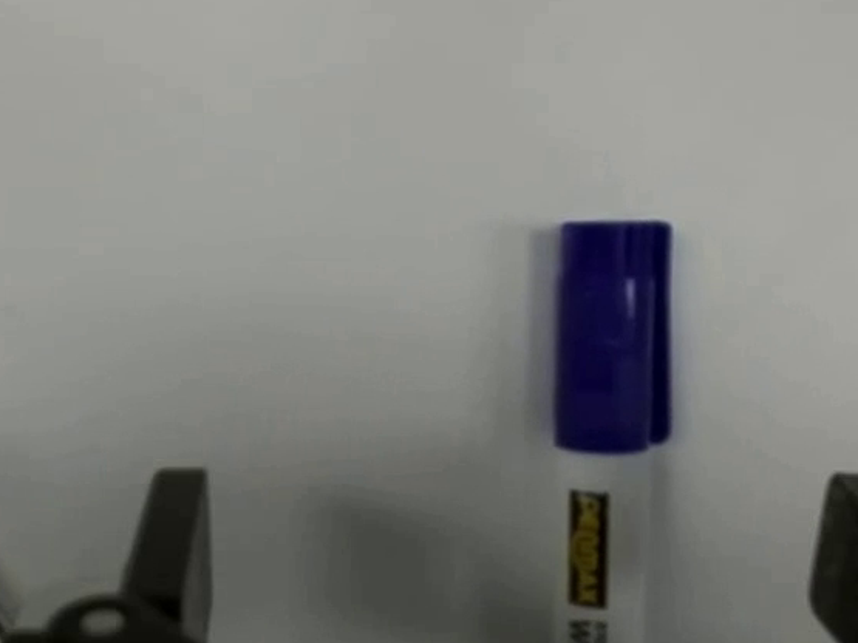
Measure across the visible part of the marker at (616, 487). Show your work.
Physical size ~ 1.5 cm
Edges: (557, 486), (652, 488)
Apparent size = sqrt((652 - 557)**2 + (488 - 486)**2) = 95 px
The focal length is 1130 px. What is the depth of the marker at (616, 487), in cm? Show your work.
Depth = focal length * physical size / apparent size = 1130 * 1.5 / 95 = 17.8 cm
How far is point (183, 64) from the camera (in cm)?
18.6
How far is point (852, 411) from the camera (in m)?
0.20
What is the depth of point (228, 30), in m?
0.18
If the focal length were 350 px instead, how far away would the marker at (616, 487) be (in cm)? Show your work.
Depth = focal length * physical size / apparent size = 350 * 1.5 / 95 = 5.5 cm
